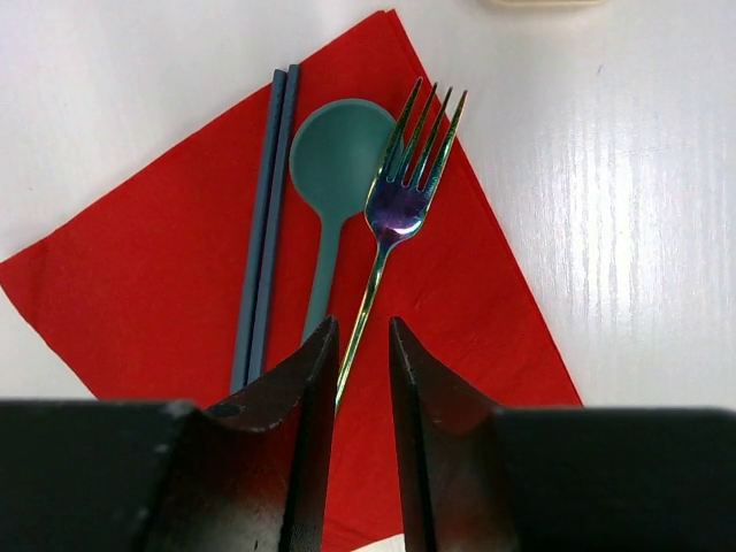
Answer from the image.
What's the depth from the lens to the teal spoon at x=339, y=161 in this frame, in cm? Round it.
17 centimetres
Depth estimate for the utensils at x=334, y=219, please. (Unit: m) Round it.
0.18 metres
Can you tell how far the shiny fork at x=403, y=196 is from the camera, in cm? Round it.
17 centimetres
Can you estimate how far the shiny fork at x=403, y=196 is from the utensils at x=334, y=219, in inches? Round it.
1 inch
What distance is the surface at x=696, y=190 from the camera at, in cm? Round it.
16 centimetres
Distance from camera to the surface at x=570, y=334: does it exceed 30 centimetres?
No
